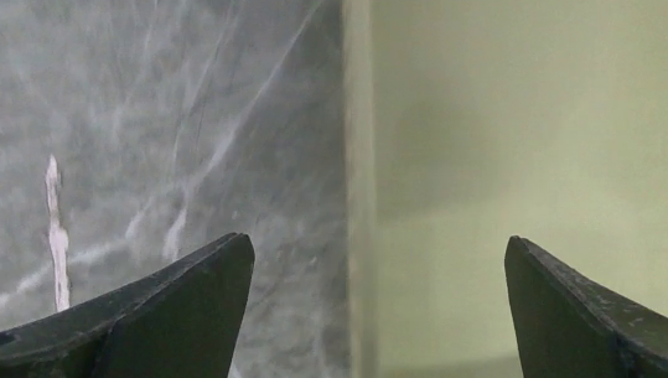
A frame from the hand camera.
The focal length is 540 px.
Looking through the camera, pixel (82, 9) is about 8.6 inches away.
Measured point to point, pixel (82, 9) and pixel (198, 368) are 6.5 inches apart.
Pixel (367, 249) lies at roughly 8.9 inches from the camera.
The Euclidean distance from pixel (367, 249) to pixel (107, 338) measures 5.9 inches.
